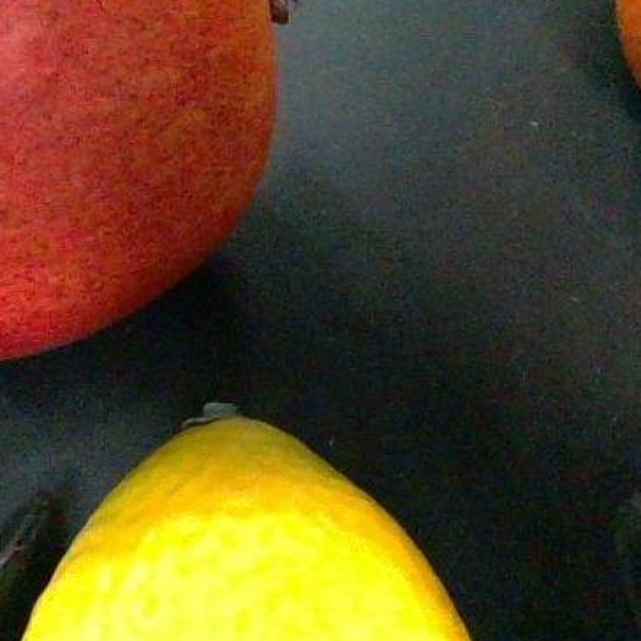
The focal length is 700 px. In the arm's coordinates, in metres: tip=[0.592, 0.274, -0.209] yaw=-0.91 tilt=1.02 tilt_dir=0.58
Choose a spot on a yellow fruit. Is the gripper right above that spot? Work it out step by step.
Yellow fruit: at (240, 618)
Spot straight below the gripper: (333, 519)
Gap right in the image ≈ -0.016 m
Gap up in the image ≈ -0.018 m
Image right, in the arm's axes = (cos(yaw), sin(yaw)) = (cos(-0.91), sin(-0.91)) = (0.614, -0.790)
Image up, in the arm's axes = (-sin(yaw), cos(yaw)) = (0.790, 0.614)
Move = gap right × image right + gap up × image up = -0.016 × (0.614, -0.790) + (-0.018) × (0.790, 0.614) = (-0.024, 0.002) m
Target = tip + move = (0.592, 0.274) + (-0.024, 0.002) = (0.568, 0.276) m
Length of the move = √((-0.024)² + 0.002²) = 0.024 m
Lined up (within 0.02 m)? 0.024 ≥ 0.02, so no
